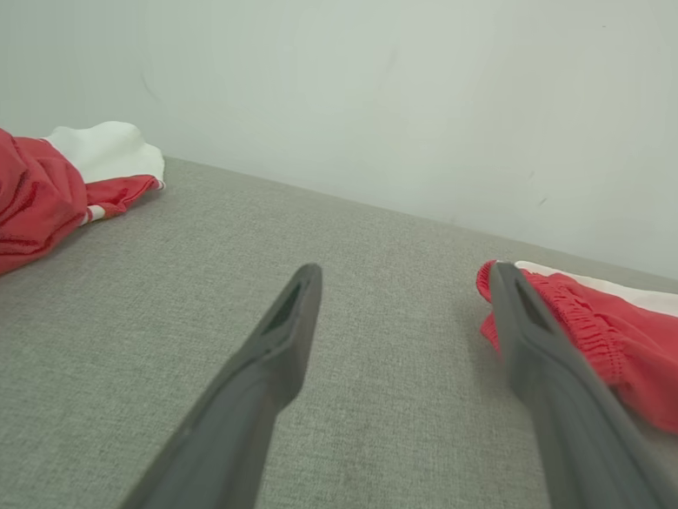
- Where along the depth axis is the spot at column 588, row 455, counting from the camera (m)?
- 0.056 m
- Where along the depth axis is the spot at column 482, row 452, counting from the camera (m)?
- 0.213 m
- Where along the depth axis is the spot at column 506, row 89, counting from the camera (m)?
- 0.545 m
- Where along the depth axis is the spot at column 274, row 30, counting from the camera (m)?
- 0.570 m
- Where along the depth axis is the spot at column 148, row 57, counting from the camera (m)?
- 0.616 m
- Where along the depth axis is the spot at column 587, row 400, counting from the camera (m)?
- 0.063 m
